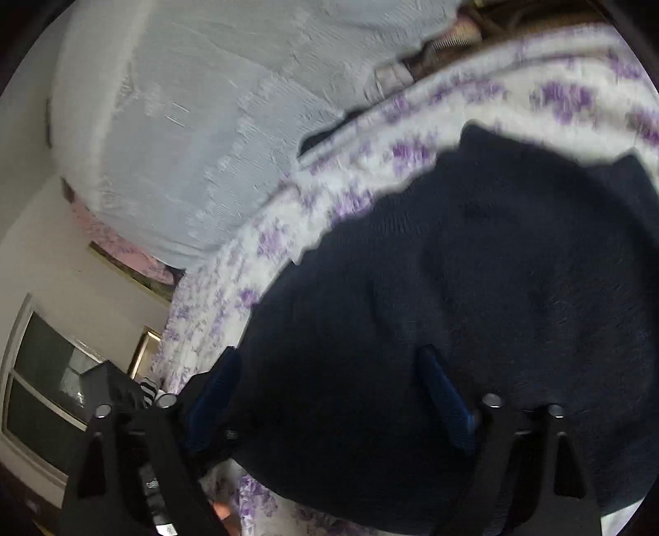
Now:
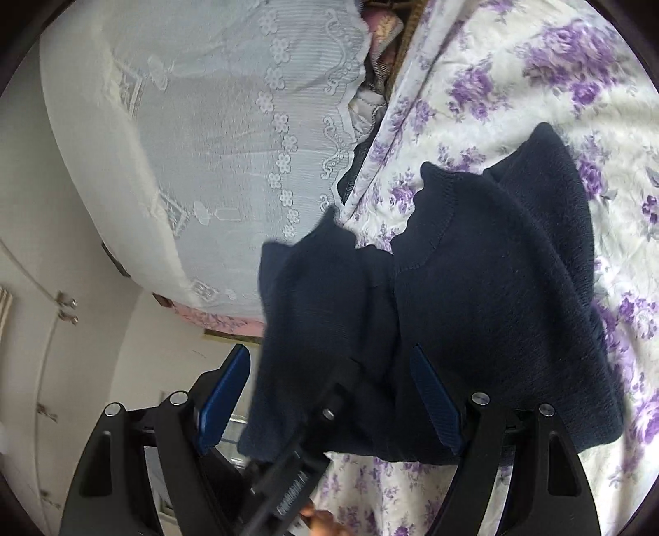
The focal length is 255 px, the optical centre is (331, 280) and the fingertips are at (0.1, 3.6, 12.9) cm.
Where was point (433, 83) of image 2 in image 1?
[516, 75]
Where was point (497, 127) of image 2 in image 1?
[577, 133]
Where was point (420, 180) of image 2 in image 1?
[449, 142]
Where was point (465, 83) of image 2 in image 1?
[563, 89]
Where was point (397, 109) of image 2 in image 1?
[455, 79]
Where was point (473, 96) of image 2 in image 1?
[566, 101]
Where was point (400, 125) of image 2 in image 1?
[444, 93]
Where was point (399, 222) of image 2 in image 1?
[386, 182]
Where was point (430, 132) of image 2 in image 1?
[490, 106]
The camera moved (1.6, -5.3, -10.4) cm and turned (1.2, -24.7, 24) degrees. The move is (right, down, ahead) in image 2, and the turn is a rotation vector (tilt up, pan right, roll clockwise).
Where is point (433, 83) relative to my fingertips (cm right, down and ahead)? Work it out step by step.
Same point in image 1: (516, 75)
Lens distortion: too large to triangulate
Depth by eye ≈ 16.2 cm
Right of the camera ≈ 9.1 cm
Down from the camera ≈ -17.6 cm
Offset = (right, down, depth) − fingertips = (9.1, -17.6, 16.2) − (0.1, 3.6, 12.9) = (9.0, -21.2, 3.3) cm
Would closing now pinch that exact spot? no
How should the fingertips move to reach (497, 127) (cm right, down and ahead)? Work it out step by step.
Same point in image 1: (577, 133)
Lens distortion: too large to triangulate
Depth by eye ≈ 12.4 cm
Right of the camera ≈ 11.5 cm
Down from the camera ≈ -10.6 cm
Offset = (right, down, depth) − fingertips = (11.5, -10.6, 12.4) − (0.1, 3.6, 12.9) = (11.4, -14.2, -0.5) cm
Would closing now pinch that exact spot? no
